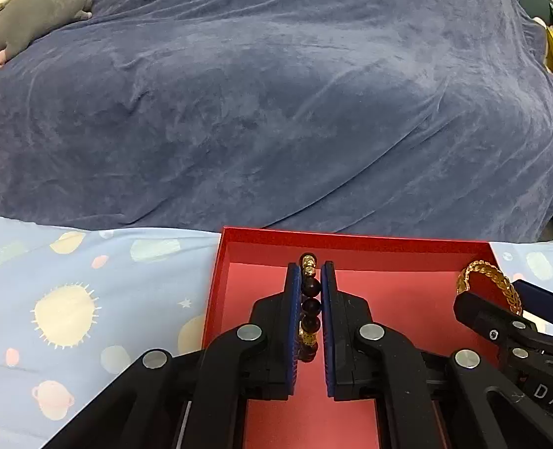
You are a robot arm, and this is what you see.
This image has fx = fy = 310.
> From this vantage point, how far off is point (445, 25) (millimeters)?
Point (445, 25) sits about 766 mm away.
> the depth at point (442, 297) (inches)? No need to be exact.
Approximately 10 in.
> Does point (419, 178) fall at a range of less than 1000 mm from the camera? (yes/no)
yes
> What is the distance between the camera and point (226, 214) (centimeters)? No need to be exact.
Somewhere near 72 cm.
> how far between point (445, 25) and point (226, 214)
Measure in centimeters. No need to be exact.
That's roughly 95 cm.
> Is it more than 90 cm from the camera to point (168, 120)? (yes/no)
no
